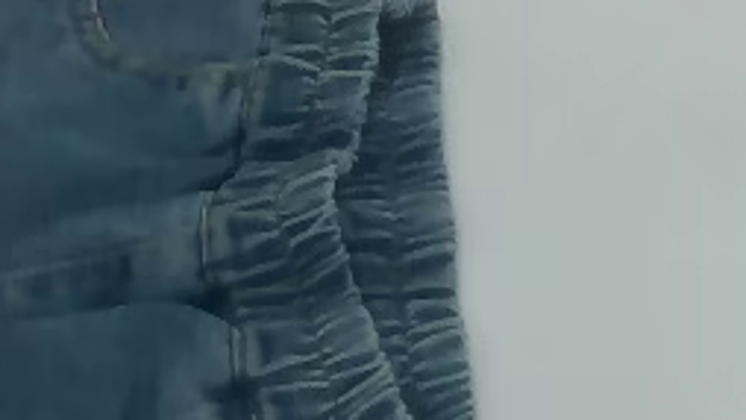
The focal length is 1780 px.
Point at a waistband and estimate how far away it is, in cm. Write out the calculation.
Pixel: (356, 315)
Edges: (230, 308), (453, 287)
Size in the image = √((453 − 230)² + (308 − 287)²) = 224 px
True size ≈ 6.8 cm
Depth = focal length × true size / size in the image = 1780 × 6.8 / 224 = 54.0 cm
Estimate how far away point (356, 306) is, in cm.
53.5
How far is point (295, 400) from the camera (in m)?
0.52
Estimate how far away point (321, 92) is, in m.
0.59
